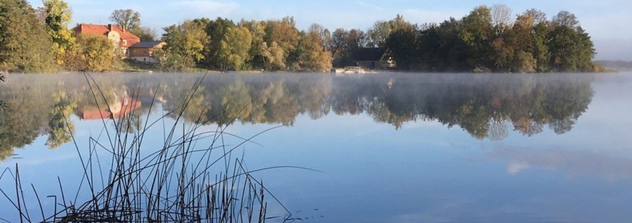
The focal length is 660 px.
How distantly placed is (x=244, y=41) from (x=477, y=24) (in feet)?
76.3

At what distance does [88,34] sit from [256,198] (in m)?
55.9

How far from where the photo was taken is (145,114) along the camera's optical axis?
58.6 ft

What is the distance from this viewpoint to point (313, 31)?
78.7m

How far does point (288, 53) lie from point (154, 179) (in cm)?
6785

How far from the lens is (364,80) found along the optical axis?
4823 cm

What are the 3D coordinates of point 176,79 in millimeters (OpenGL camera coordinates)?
(-9690, 2258, -45567)

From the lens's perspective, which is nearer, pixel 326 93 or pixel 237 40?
pixel 326 93

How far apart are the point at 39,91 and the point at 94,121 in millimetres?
14894

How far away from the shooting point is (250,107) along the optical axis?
65.3 ft

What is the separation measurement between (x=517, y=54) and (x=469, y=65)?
657 centimetres

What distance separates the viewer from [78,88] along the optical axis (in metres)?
33.4

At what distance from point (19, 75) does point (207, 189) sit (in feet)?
153

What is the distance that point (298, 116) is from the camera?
16994mm

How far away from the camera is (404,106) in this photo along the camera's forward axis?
20.7 m

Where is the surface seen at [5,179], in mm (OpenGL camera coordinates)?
(-3780, -823, -7930)

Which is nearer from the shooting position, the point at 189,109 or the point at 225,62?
the point at 189,109

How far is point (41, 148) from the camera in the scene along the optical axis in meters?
10.8

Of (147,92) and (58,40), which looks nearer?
(147,92)

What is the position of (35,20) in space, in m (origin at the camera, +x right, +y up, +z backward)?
(-19.39, 6.30, -45.16)

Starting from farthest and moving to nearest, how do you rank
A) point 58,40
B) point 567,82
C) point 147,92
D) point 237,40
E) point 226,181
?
point 237,40, point 58,40, point 567,82, point 147,92, point 226,181

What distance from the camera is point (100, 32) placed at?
7810cm

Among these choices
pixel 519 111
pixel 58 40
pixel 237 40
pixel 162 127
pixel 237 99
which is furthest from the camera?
pixel 237 40
